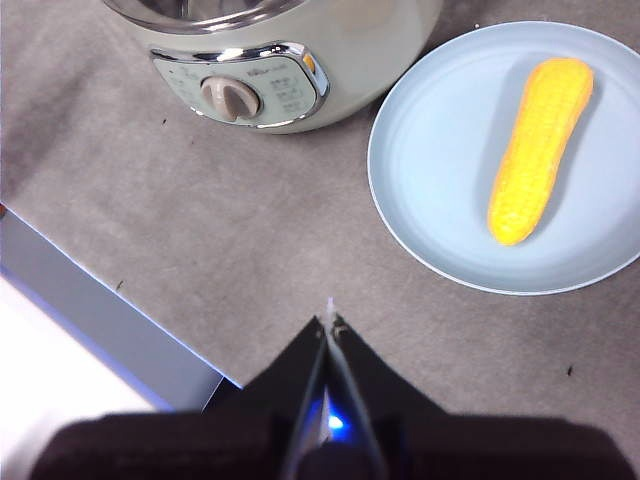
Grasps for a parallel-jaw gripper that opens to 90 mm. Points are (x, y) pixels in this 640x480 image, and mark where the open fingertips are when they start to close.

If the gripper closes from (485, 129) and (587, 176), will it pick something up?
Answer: Yes

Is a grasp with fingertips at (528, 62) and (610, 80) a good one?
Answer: No

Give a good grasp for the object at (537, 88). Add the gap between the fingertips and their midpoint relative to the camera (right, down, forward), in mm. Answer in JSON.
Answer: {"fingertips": [[491, 148], [575, 171]], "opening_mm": 56, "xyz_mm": [140, -55, 311]}

